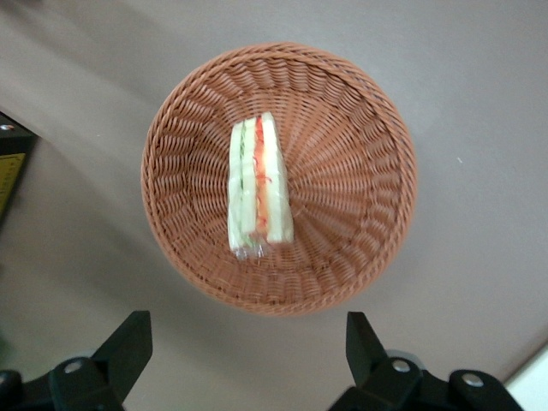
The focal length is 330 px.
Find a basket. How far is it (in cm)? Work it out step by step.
Position in the image: (360, 170)
Endpoints: (149, 131), (407, 226)
Span in the image = sqrt((407 - 149)**2 + (226 - 131)**2) = 275 px
Physical span ~ 28.8 cm
Distance = focal length * physical span / span in the image = 330 * 28.8 / 275 = 34.6 cm
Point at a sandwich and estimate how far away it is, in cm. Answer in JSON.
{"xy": [259, 187], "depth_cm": 31.6}
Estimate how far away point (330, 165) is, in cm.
37.4
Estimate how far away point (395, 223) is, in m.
0.348
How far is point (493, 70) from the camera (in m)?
0.350
